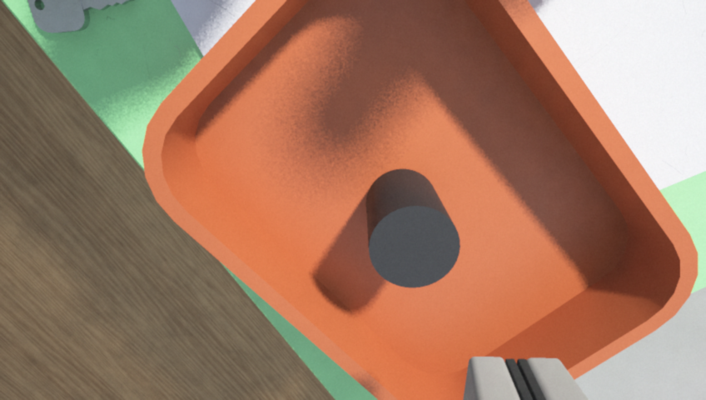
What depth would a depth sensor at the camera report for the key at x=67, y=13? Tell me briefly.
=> The key at x=67, y=13 is at a depth of 6.7 in.
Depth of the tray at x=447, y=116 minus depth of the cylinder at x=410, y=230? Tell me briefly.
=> The tray at x=447, y=116 is farther from the camera than the cylinder at x=410, y=230 by 1.3 in.
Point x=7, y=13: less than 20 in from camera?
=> No
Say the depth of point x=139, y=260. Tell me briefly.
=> In this image, the depth of point x=139, y=260 is roughly 48.2 in.
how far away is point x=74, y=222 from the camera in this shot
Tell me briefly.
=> Relative to the camera, point x=74, y=222 sits at a depth of 46.6 in.
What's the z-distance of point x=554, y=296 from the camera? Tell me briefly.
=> The distance from the camera to point x=554, y=296 is 8.4 in.
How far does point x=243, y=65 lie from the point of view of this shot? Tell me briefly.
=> From the lens, point x=243, y=65 is about 6.7 in away.
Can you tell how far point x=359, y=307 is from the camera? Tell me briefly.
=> The z-distance from the camera to point x=359, y=307 is 8.5 in.
